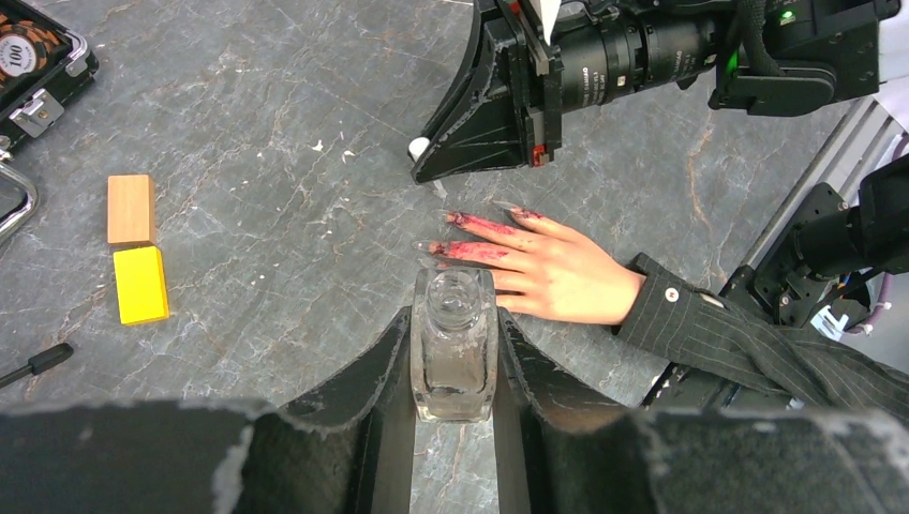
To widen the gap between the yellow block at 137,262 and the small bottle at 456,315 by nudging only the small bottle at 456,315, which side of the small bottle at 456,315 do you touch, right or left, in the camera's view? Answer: left
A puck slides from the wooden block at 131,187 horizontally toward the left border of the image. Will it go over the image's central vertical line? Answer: no
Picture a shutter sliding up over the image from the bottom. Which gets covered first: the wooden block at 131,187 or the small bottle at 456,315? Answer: the small bottle
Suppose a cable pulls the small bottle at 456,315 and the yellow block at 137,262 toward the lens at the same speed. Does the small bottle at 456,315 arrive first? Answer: yes
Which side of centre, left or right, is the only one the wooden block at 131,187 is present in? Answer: left
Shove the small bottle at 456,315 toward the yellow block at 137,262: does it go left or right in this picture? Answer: left
